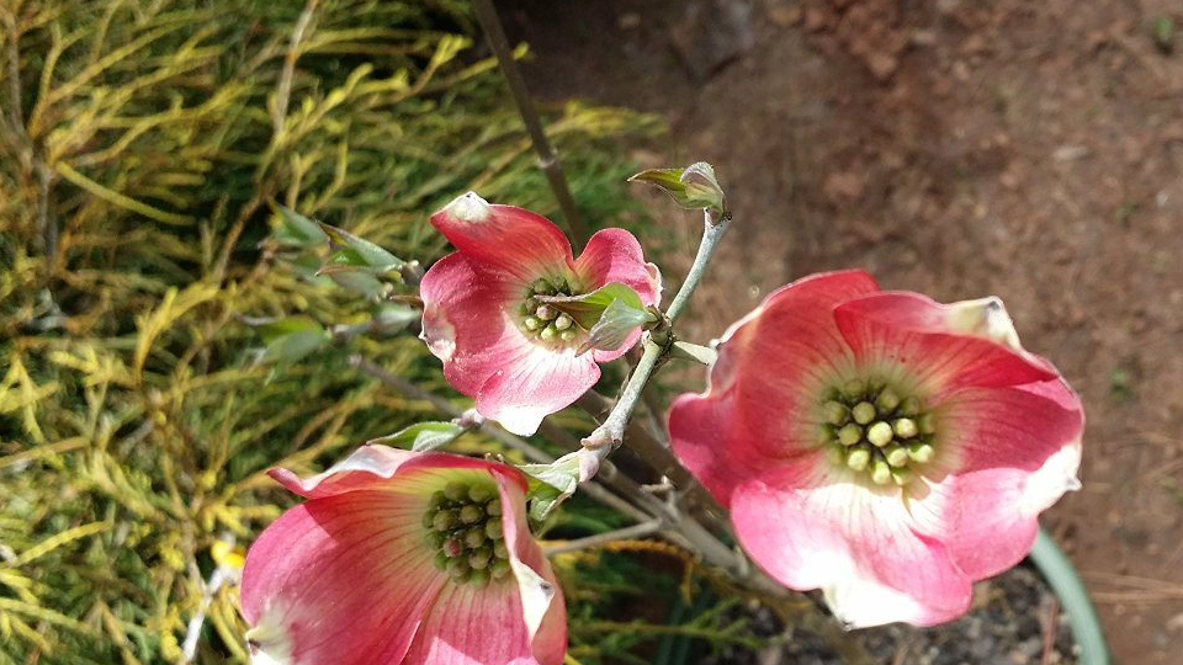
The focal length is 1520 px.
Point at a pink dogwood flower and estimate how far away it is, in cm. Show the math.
Location: (882, 443)
Edges: (679, 399), (1071, 488)
Size in pixels = √((1071 − 679)² + (488 − 399)²) = 402 px
Physical size ≈ 9.9 cm
Depth = focal length × physical size / size in pixels = 1520 × 9.9 / 402 = 37.4 cm
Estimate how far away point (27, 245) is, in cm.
63.6
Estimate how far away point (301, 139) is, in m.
0.662
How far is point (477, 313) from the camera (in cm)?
38.7
